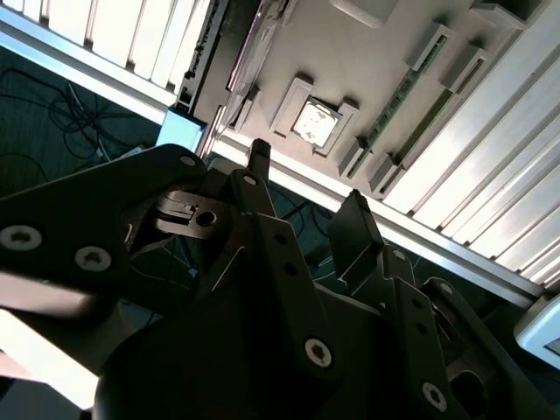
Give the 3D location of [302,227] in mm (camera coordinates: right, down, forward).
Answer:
(97, 77, 1396)

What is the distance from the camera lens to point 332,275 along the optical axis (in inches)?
59.81

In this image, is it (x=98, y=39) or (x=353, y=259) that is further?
(x=98, y=39)

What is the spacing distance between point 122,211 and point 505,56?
0.328m

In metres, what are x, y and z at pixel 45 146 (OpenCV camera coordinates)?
(-0.872, -0.234, 1.289)

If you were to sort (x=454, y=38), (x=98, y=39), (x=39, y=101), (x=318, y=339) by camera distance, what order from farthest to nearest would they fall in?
(x=39, y=101) > (x=98, y=39) > (x=454, y=38) > (x=318, y=339)

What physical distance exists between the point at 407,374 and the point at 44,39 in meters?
0.383

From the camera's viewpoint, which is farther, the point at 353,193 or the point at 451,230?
the point at 451,230

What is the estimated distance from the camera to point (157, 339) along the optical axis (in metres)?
0.061

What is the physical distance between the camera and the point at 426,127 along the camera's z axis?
0.302 metres

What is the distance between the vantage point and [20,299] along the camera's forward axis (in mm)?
60

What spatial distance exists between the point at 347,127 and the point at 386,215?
0.392 feet

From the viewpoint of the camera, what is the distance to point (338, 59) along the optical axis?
0.290m

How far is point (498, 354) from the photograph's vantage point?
0.312 ft

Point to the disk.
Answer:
(255, 45)

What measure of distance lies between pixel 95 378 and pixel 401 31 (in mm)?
304

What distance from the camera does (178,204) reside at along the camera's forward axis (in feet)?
0.327

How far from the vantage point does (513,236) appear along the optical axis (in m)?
0.375
